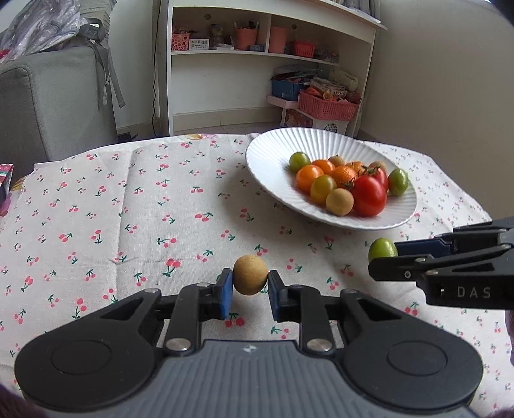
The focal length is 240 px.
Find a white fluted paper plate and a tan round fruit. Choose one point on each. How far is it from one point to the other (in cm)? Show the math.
White fluted paper plate: at (268, 153), depth ≈ 28.3 cm
Tan round fruit: at (250, 270), depth ≈ 14.3 cm
Gap across the image ≈ 11.4 cm
Depth gap = 28.3 - 14.3 = 14.0 cm
Total distance = sqrt(gap across the image^2 + depth gap^2) = sqrt(11.4^2 + 14.0^2) = 18.1 cm
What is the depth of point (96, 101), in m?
0.56
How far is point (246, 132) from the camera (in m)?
1.24
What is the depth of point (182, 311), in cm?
7.9
